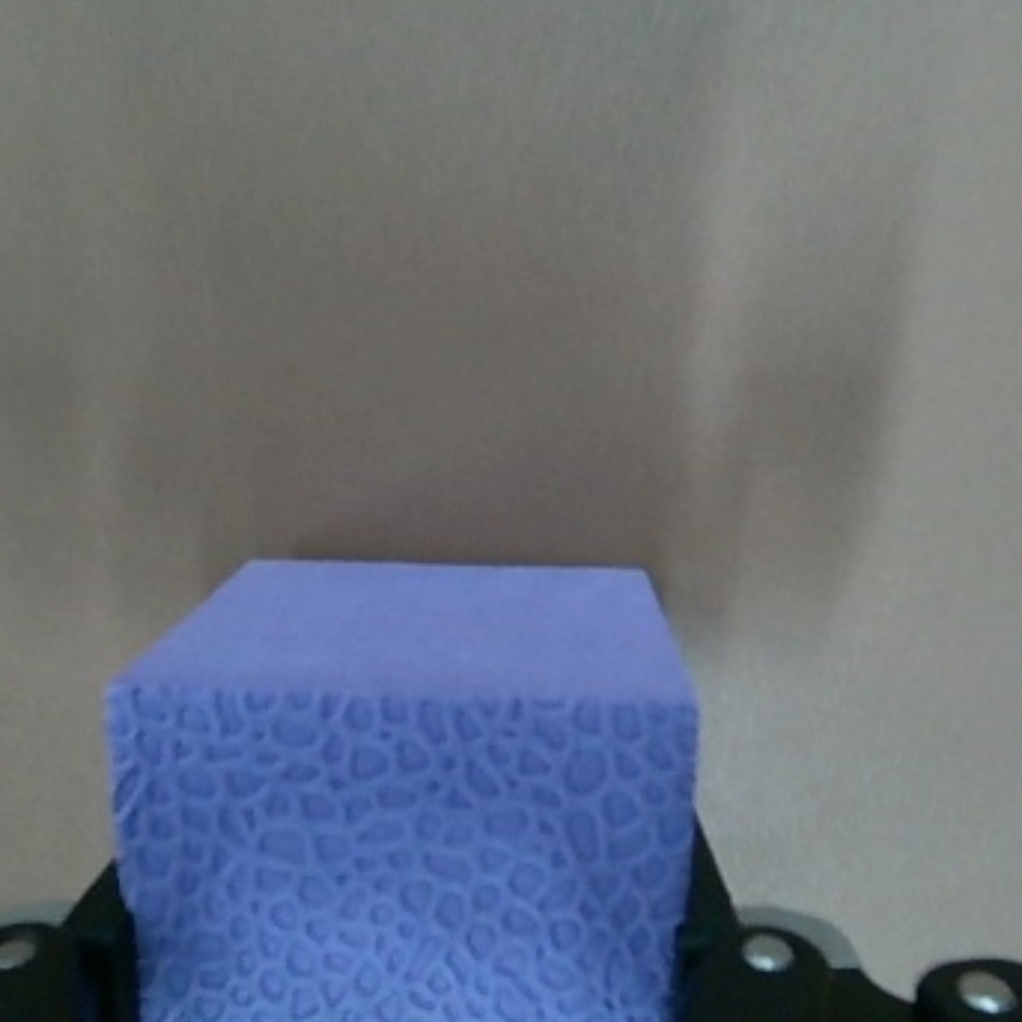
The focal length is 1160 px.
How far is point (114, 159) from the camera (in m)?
0.166
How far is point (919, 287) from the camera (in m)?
0.165
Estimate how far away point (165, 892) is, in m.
0.120
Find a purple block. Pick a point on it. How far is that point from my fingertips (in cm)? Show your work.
Where the fingertips would meet: at (425, 884), depth ≈ 16.4 cm
Purple block: at (406, 779), depth ≈ 11.7 cm
Ahead = object depth - fingertip depth = 11.7 - 16.4 = -4.7 cm
Right of the fingertips ≈ 0.1 cm
Down from the fingertips ≈ -2.9 cm
Total distance = √(ahead² + right² + down²) = √((-4.7)² + 0.1² + (-2.9)²) = 5.5 cm
